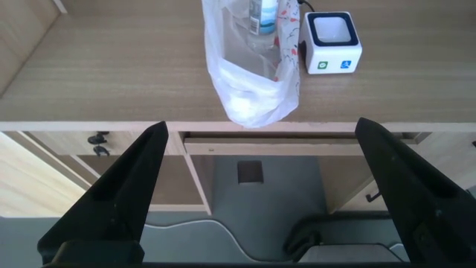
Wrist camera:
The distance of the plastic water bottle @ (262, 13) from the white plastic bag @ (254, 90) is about 0.20 m.
